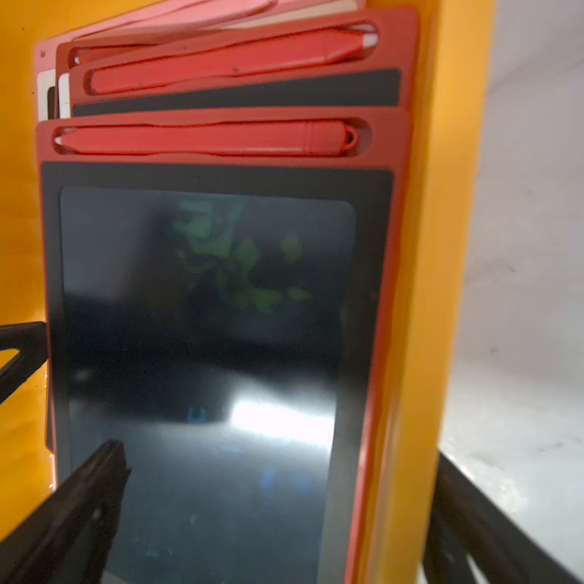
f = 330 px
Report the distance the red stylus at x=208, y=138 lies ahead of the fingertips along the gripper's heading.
0.050 meters
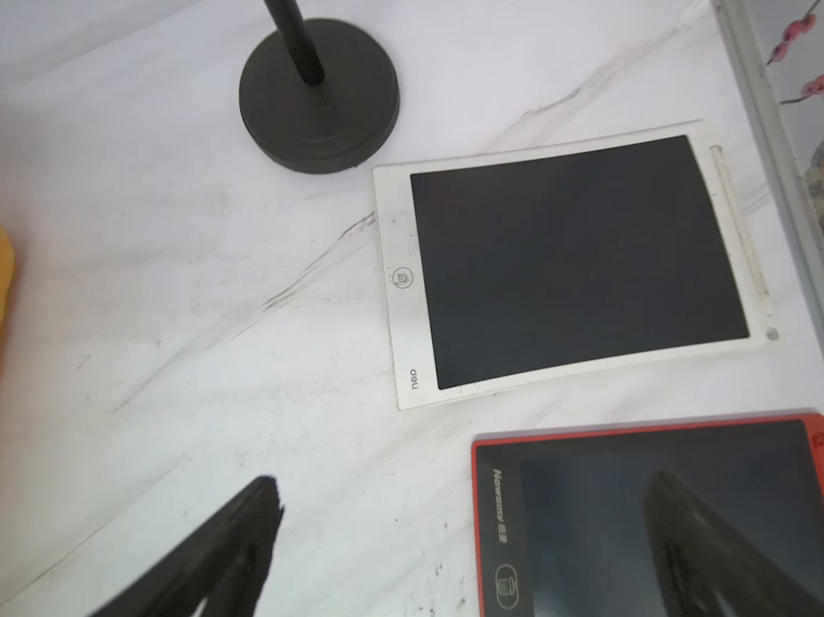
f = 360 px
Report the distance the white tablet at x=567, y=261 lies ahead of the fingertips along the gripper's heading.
0.174 meters
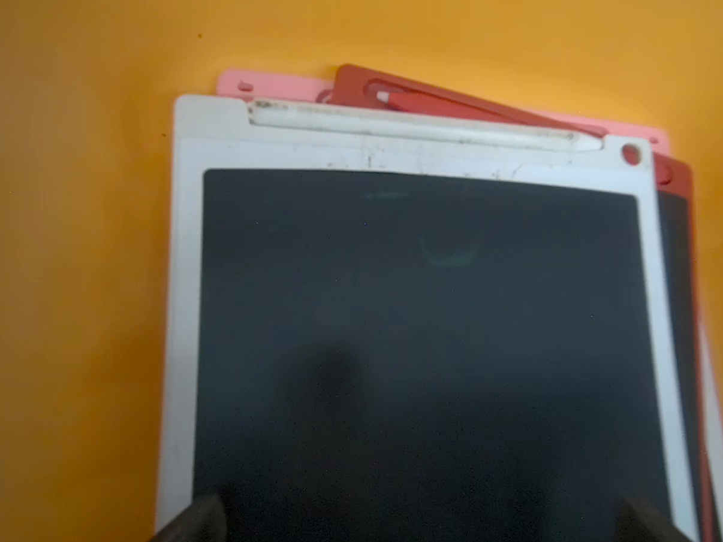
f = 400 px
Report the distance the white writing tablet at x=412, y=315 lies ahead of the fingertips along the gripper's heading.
0.037 meters
